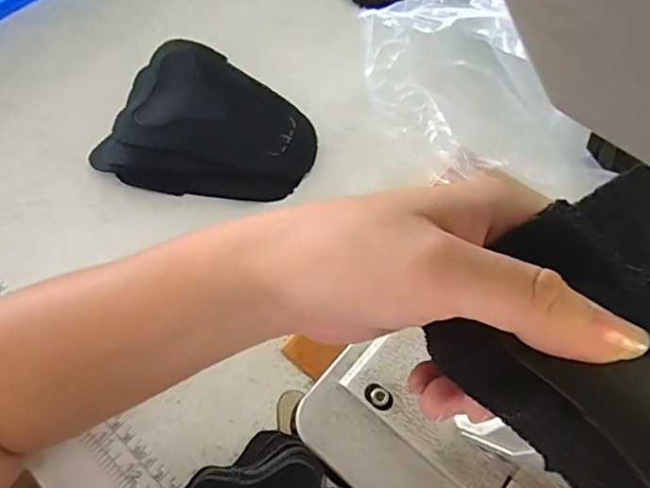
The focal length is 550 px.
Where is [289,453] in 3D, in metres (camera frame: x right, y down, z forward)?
(-0.019, 0.114, 0.297)

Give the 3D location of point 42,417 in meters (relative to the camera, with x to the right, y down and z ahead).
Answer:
(-0.130, 0.080, 0.243)

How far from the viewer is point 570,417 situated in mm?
148

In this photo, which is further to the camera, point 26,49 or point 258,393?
point 26,49

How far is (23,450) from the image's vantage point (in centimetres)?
26.2

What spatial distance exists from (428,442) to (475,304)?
0.189 metres

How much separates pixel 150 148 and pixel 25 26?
235mm

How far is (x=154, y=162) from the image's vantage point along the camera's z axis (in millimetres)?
395

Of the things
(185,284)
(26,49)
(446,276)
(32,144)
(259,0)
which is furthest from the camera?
(259,0)

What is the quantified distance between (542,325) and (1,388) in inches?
8.84

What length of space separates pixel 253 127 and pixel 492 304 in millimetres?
309

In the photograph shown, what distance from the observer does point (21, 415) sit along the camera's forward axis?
24.0 cm

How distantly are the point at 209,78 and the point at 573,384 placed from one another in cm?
35.7

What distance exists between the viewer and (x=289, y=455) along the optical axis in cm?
29.6

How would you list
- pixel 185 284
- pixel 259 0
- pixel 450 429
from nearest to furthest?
pixel 185 284
pixel 450 429
pixel 259 0

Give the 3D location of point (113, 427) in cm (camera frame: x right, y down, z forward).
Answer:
(-12.6, 10.9, 31.8)

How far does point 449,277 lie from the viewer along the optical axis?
0.143 m

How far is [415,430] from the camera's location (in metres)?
0.310

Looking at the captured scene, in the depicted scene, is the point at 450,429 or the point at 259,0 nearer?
the point at 450,429

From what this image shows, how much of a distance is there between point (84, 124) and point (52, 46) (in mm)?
108

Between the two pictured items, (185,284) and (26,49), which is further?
(26,49)

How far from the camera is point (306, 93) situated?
1.568 feet

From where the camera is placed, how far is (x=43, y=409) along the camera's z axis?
23.9 centimetres
